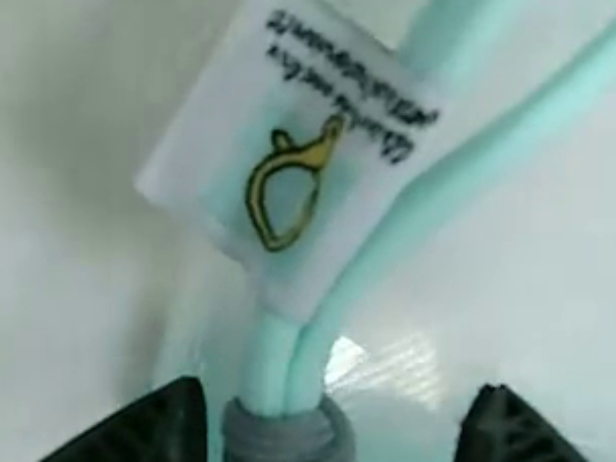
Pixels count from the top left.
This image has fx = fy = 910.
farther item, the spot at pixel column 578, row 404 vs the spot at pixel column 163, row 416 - The spot at pixel column 578, row 404.
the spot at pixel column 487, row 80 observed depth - 142 millimetres.
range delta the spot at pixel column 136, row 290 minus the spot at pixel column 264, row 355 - 29 millimetres.
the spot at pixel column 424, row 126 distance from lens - 107 millimetres.
